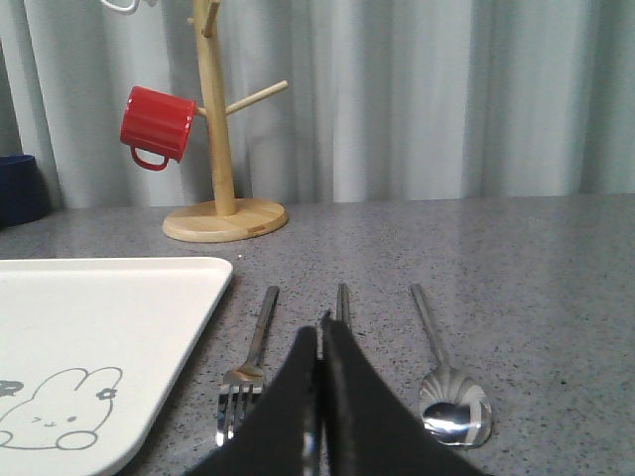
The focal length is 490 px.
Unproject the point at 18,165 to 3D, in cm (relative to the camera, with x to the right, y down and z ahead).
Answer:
(-37.5, -7.8, 62.5)

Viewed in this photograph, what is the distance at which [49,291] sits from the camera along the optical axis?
0.428m

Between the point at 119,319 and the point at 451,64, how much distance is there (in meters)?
0.492

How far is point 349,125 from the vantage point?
0.641 m

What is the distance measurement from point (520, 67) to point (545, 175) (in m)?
0.145

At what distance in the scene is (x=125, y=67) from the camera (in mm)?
651

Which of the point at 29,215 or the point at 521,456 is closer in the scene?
the point at 521,456

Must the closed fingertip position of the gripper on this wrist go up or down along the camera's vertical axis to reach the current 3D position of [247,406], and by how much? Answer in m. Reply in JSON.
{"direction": "down", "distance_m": 0.061}

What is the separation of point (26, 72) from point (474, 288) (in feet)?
2.057

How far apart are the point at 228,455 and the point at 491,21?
2.180ft

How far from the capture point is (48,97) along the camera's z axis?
657 millimetres

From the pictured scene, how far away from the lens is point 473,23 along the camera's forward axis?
605 mm

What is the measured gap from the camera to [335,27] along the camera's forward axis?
61.0 cm

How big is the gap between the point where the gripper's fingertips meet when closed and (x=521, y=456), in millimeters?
170

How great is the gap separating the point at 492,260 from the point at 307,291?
183mm

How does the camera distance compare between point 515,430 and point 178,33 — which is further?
point 178,33

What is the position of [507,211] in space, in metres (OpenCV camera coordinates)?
(0.240, -0.018, 0.609)

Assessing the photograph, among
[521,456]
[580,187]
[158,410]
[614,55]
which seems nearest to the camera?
[521,456]

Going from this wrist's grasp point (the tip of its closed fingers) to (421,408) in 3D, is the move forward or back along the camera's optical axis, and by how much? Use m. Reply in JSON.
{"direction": "forward", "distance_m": 0.147}

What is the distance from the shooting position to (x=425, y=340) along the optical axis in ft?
1.096

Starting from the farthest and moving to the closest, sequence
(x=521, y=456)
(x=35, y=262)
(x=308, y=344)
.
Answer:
(x=35, y=262) → (x=521, y=456) → (x=308, y=344)

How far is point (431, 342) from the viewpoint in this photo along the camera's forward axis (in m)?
0.330

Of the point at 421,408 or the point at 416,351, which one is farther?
the point at 416,351

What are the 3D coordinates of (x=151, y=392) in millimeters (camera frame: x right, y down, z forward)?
(-96, 97, 289)

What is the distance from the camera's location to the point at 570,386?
28.3cm

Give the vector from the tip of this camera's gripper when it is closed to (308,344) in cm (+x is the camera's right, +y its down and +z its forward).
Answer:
(-0.4, -0.8, -1.6)

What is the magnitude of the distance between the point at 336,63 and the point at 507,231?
29.2 cm
